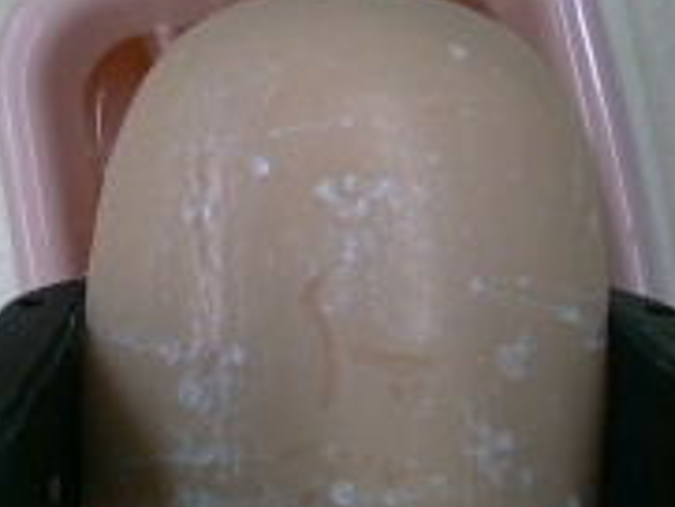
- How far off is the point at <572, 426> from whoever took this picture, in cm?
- 8.3 cm
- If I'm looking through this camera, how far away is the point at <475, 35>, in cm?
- 8.4 cm
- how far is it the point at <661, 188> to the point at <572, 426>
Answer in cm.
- 8.0 cm
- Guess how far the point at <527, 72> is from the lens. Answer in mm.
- 86 mm
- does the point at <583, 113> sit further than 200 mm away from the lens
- no
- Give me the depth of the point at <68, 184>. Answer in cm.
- 11.1 cm
